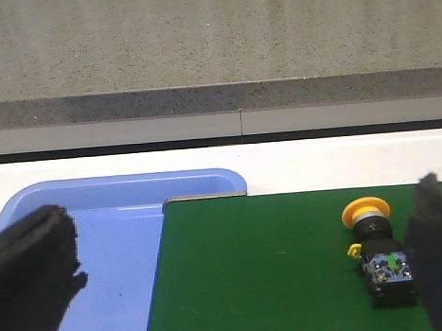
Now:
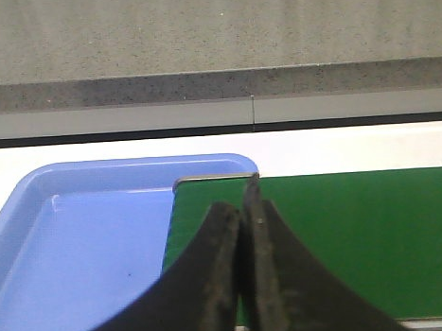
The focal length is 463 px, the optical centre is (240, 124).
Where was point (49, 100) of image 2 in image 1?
[36, 117]
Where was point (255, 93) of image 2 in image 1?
[242, 106]
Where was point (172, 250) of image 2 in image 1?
[162, 273]
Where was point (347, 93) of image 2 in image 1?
[334, 104]
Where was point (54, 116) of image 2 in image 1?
[41, 132]
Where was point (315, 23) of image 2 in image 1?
[301, 33]
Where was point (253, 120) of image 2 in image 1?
[241, 132]
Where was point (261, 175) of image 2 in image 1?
[247, 192]
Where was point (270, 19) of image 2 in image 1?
[256, 29]
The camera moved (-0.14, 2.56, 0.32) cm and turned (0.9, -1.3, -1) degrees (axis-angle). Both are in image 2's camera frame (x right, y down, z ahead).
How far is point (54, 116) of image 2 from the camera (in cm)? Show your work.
Same point in image 1: (41, 132)
Lens distortion: small
With the camera's turn undone = (41, 132) rotated by (-0.9, 1.3, 1) degrees = (53, 136)
Disparity in y = 136 − 116 = 20 px
Pixels from centre = 136 − 124 = 12 px
Depth = (focal length × move down − pixels from centre × move ahead) / disparity = (463 × 2.56 − 12 × 0.32) / 20 = (1185.28 − 3.84) / 20 = 1181.44 / 20 = 59.1 cm
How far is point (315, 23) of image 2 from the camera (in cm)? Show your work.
Same point in image 1: (301, 33)
Lens distortion: small
With the camera's turn undone = (301, 33) rotated by (-0.9, 1.3, 1) degrees = (313, 41)
Disparity in y = 41 − 23 = 18 px
Pixels from centre = 41 − 124 = -83 px
Depth = (focal length × move down − pixels from centre × move ahead) / disparity = (463 × 2.56 − (-83) × 0.32) / 18 = (1185.28 − (-26.56)) / 18 = 1211.84 / 18 = 67.3 cm
